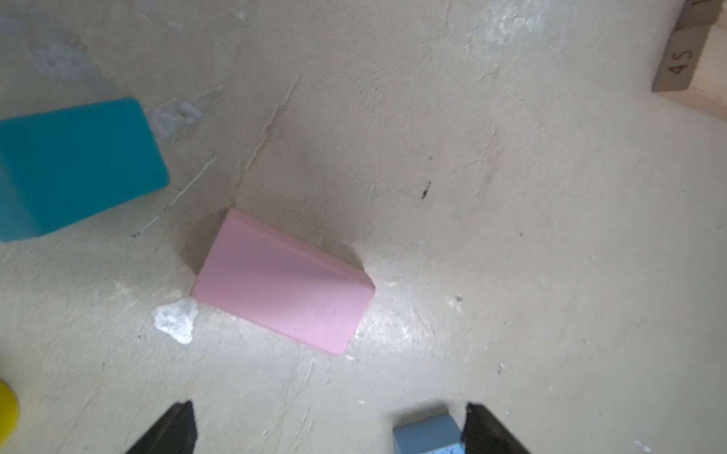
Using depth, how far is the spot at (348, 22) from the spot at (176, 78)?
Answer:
Close to 0.062 meters.
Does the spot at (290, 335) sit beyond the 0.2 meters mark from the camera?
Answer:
nope
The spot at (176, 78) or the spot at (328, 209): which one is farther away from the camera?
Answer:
The spot at (328, 209) is the more distant one.
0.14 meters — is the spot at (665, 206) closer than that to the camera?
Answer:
nope
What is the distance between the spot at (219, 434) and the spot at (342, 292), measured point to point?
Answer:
My estimate is 0.080 meters.
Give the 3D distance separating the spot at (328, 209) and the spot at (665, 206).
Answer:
I get 0.163 meters.
